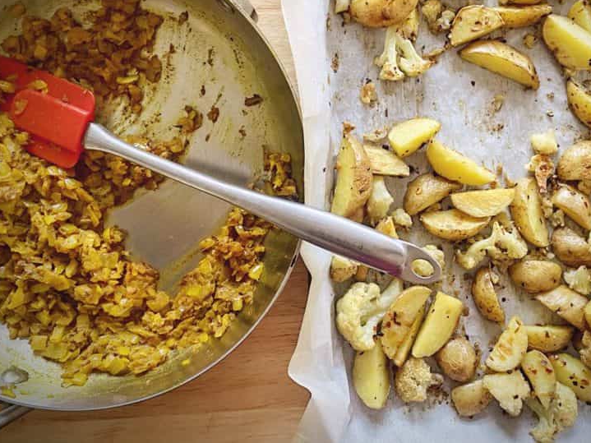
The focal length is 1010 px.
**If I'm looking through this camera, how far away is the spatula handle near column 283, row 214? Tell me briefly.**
Roughly 538 millimeters.

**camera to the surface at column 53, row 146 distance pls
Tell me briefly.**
About 597 millimeters from the camera.

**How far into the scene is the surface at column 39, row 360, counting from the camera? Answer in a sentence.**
It's roughly 603 millimeters from the lens.

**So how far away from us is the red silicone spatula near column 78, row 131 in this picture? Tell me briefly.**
Roughly 588 millimeters.

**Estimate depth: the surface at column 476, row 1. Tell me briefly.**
Maybe 614 millimeters.

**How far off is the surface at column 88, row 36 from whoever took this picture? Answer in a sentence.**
It's 613 millimeters away.

